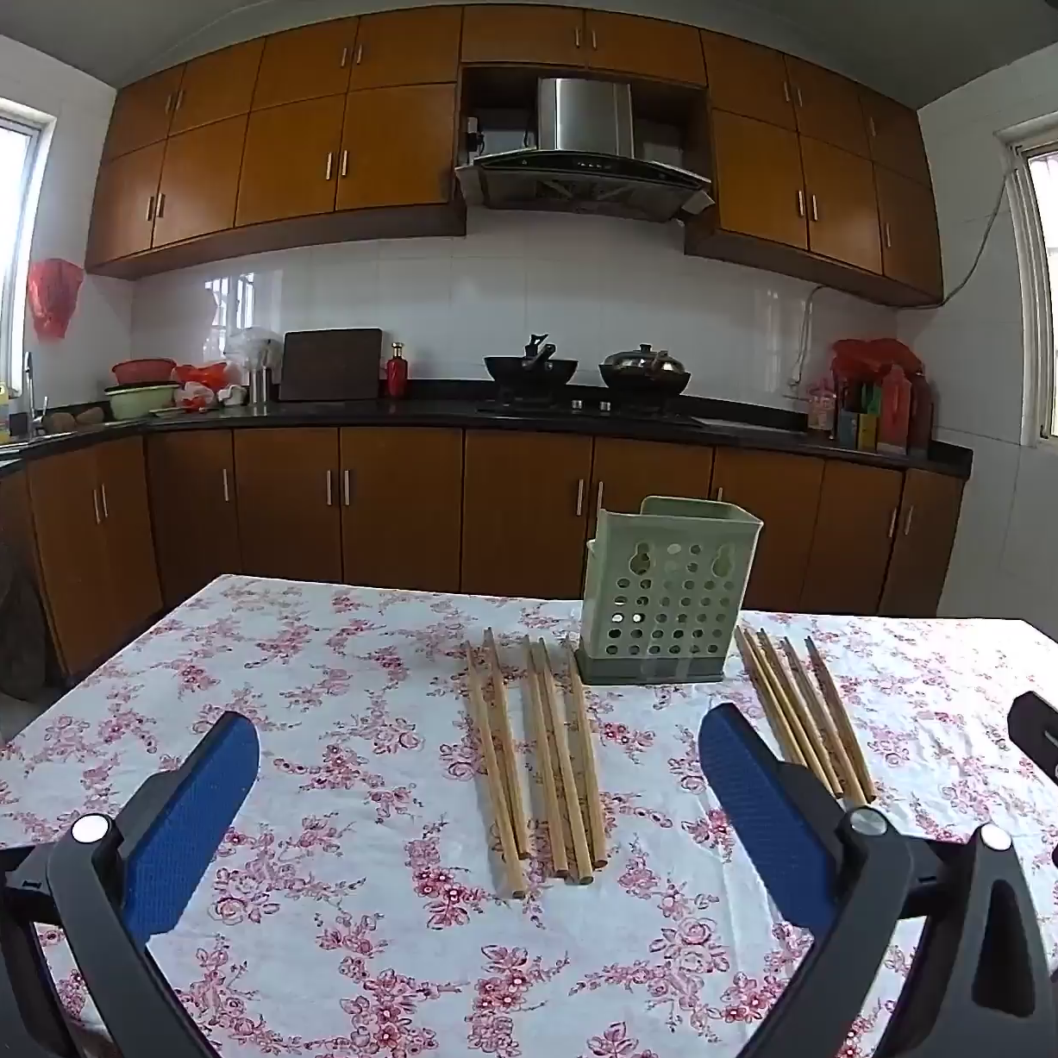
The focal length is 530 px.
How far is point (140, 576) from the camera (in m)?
1.591
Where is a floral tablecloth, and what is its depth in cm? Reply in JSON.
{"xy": [353, 932], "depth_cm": 18.9}
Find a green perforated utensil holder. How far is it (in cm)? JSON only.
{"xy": [667, 595], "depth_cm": 38.2}
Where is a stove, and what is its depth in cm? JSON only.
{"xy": [591, 405], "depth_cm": 163.7}
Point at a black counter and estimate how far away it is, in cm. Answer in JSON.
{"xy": [309, 410], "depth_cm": 162.0}
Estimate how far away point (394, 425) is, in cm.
148.2
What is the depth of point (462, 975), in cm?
17.3
